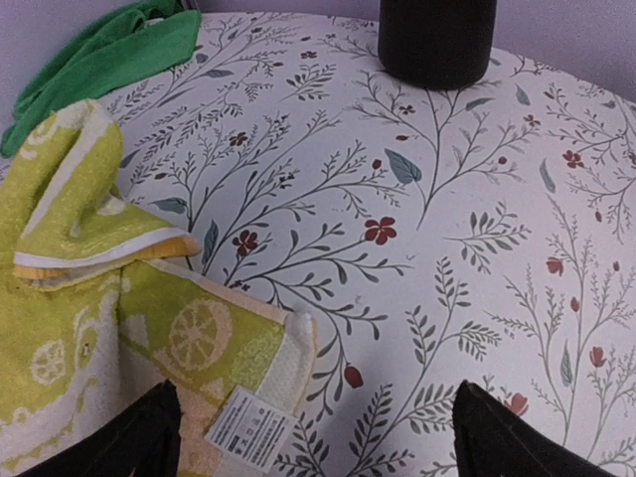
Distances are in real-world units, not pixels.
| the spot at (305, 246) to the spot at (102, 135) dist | 13 centimeters |
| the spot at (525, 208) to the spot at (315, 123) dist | 15 centimeters |
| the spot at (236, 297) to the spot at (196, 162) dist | 11 centimeters |
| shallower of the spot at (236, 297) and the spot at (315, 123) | The spot at (236, 297) |
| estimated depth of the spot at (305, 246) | 18 centimeters |
